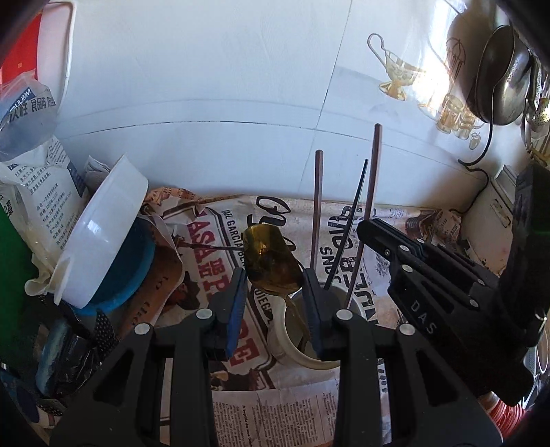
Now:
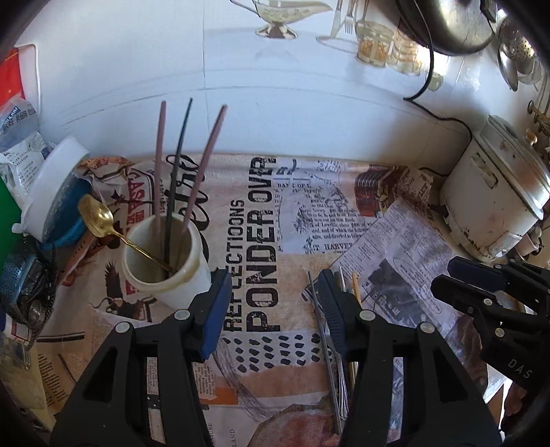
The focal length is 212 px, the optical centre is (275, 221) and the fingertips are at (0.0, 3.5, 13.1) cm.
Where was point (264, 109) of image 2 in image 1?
[361, 160]
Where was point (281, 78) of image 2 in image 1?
[383, 135]
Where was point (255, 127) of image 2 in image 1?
[347, 176]
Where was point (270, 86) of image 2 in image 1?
[372, 140]
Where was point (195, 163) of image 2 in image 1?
[288, 206]
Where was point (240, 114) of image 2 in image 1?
[339, 161]
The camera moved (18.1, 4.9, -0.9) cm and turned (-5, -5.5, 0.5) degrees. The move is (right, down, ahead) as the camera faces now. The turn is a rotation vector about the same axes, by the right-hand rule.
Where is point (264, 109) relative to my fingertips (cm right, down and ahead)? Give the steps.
Same point in image 1: (361, 160)
Lens distortion: too large to triangulate
Depth ≈ 29.3 cm
Right of the camera ≈ -1.6 cm
Down from the camera ≈ -17.3 cm
From the fingertips = (right, down, depth) - fingertips = (-1.6, -17.3, 29.3) - (0.0, 3.5, 13.1) = (-1.6, -20.8, 16.2) cm
Would closing now pinch that exact spot? no
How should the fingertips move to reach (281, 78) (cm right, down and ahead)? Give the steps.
Same point in image 1: (383, 135)
Lens distortion: too large to triangulate
Depth ≈ 25.4 cm
Right of the camera ≈ 0.8 cm
Down from the camera ≈ -20.5 cm
From the fingertips = (right, down, depth) - fingertips = (0.8, -20.5, 25.4) - (0.0, 3.5, 13.1) = (0.8, -24.0, 12.3) cm
Would closing now pinch that exact spot? no
